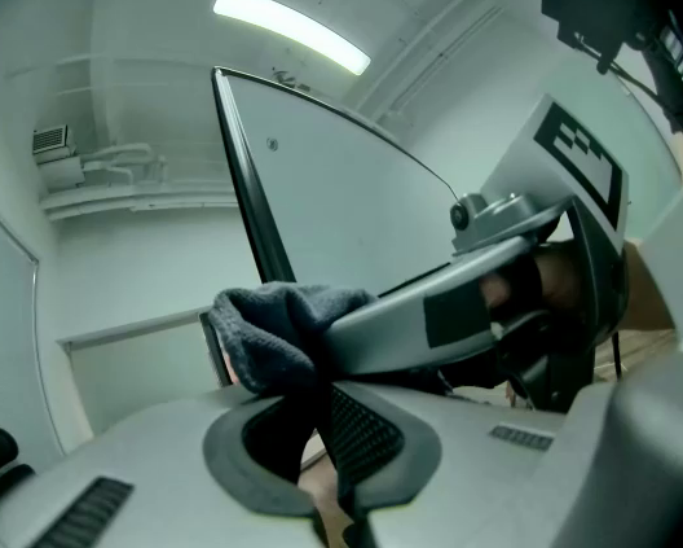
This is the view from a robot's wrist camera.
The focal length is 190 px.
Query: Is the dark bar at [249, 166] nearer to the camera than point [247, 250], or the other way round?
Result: Closer: the dark bar at [249, 166]
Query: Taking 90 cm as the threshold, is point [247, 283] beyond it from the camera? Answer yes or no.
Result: Yes
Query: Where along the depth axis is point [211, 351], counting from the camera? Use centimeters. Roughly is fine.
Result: 145 cm, roughly.
